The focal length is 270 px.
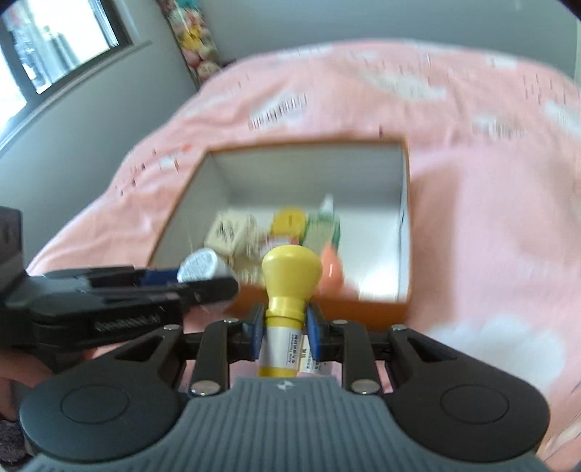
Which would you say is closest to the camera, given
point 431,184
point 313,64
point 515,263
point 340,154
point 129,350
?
point 129,350

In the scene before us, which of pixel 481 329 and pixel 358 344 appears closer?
pixel 358 344

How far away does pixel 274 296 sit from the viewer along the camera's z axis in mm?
132

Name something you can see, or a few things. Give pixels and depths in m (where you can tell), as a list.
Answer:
- box [405, 232]
- yellow-capped tube [291, 276]: 0.137 m

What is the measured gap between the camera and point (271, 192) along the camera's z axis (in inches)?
17.96

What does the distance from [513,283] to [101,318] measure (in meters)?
0.28

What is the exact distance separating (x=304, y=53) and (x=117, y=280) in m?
1.20

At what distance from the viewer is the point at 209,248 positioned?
403 mm

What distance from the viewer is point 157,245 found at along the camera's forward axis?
0.31m

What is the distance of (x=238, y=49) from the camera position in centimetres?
171.2

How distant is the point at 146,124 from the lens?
1.53 metres

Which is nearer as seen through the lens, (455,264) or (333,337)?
(333,337)

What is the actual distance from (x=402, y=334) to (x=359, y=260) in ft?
0.91

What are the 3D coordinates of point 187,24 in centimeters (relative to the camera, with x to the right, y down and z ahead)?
(-71.9, -161.8, 142.0)

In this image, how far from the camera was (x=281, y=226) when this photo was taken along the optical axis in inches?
15.48

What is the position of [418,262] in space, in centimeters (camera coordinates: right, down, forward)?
(14.0, 1.9, 26.4)

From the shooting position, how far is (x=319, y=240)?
1.155 feet

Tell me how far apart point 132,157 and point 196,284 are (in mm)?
724
